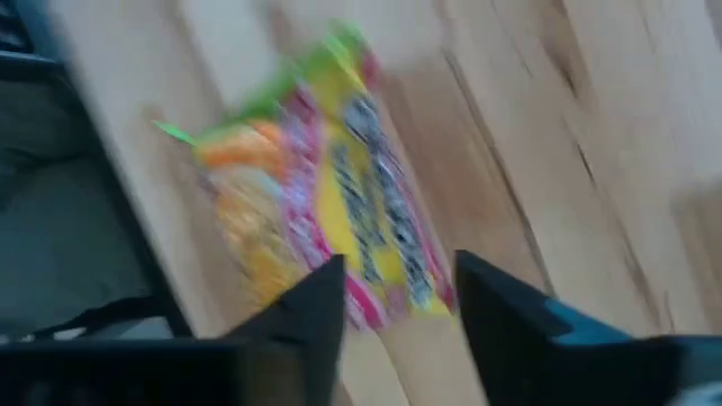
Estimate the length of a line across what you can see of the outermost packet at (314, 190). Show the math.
Real size ~ 14.7 cm
Edge pixels: (265, 90), (380, 326)
Size in pixels = sqrt((380 - 265)**2 + (326 - 90)**2) = 263 px
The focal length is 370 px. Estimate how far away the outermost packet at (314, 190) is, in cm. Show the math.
Distance = focal length * real size / size in pixels = 370 * 14.7 / 263 = 20.7 cm
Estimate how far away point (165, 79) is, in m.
0.225
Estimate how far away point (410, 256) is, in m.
0.194
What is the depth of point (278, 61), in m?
0.201
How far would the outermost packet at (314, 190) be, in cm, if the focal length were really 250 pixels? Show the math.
Distance = focal length * real size / size in pixels = 250 * 14.7 / 263 = 14.0 cm
